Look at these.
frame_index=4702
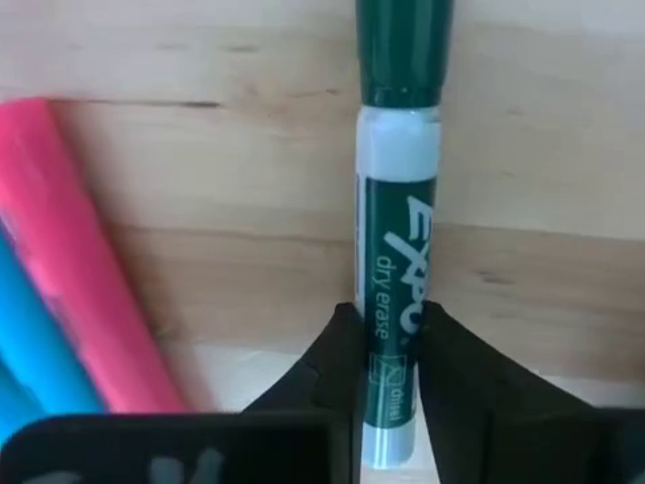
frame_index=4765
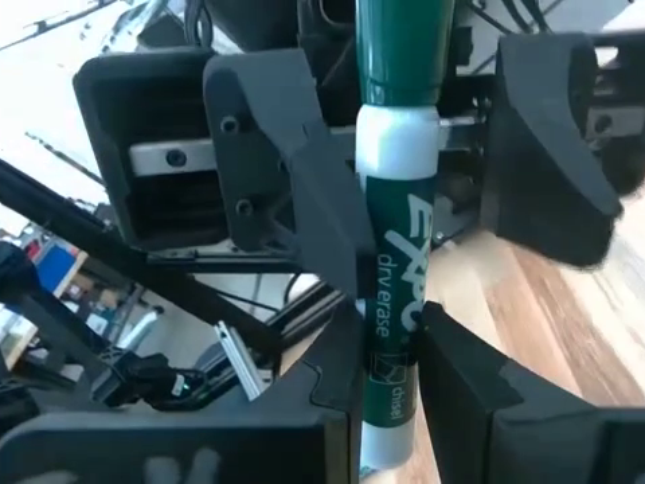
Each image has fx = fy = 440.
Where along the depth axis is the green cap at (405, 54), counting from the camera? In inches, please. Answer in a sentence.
From the lens, the green cap at (405, 54) is about 2.8 in away.
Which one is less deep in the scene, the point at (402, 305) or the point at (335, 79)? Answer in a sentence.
The nearer to the camera, of the point at (402, 305) and the point at (335, 79), is the point at (402, 305).
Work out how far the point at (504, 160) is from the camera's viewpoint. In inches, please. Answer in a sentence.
Looking through the camera, the point at (504, 160) is about 4.5 in away.
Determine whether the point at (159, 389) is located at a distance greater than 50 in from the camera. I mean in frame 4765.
nope
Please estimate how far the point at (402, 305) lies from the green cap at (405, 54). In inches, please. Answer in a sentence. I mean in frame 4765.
The point at (402, 305) and the green cap at (405, 54) sit about 1.9 in from each other.
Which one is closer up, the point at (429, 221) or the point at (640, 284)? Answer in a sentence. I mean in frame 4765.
In the comparison between the point at (429, 221) and the point at (640, 284), the closer to the camera is the point at (429, 221).
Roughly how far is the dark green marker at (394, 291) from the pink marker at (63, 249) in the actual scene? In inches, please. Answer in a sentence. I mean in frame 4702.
The distance of the dark green marker at (394, 291) from the pink marker at (63, 249) is about 2.9 in.
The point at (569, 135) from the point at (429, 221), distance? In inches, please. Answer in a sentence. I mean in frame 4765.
Taking depth into account, the point at (569, 135) and the point at (429, 221) are 1.6 in apart.
